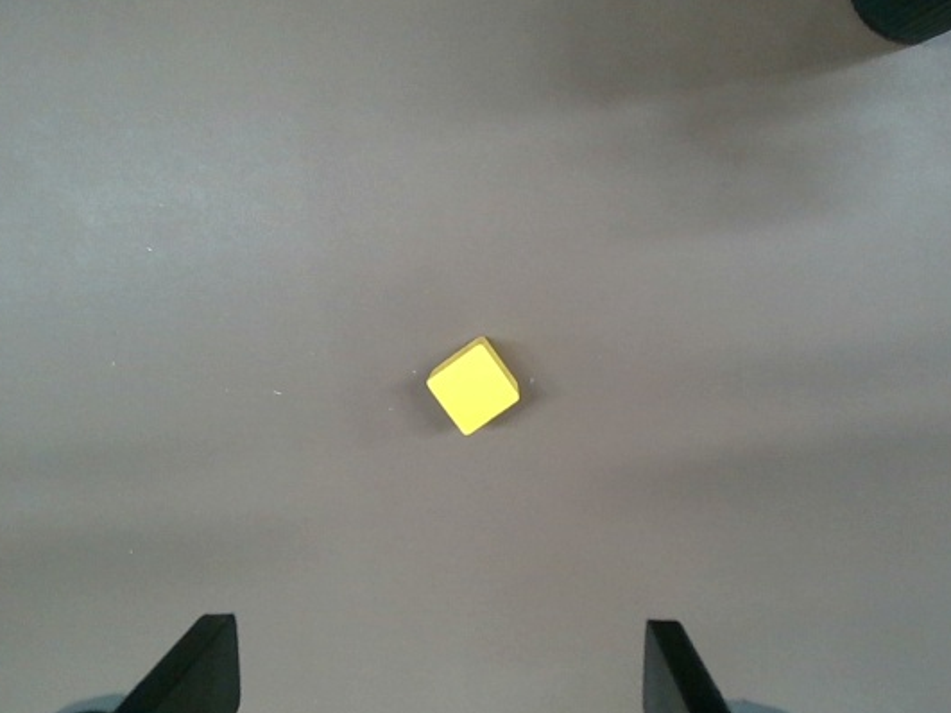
**If I'm the end effector, what's the offset to the yellow block from my fingertips? Tell me briefly.**
About 0.1 centimetres right, 1.8 centimetres up and 32.8 centimetres forward.

